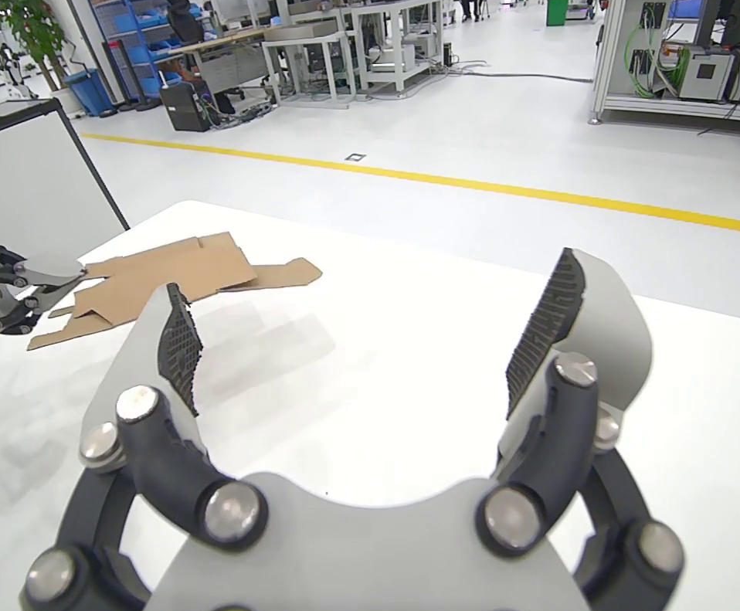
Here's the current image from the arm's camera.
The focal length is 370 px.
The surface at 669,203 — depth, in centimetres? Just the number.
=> 161.8
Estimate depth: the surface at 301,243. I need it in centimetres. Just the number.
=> 60.8
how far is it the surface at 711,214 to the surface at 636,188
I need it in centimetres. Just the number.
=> 34.8
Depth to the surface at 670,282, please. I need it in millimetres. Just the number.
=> 1280
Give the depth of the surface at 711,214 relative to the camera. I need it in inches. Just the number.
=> 59.6
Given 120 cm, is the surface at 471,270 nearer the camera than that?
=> yep
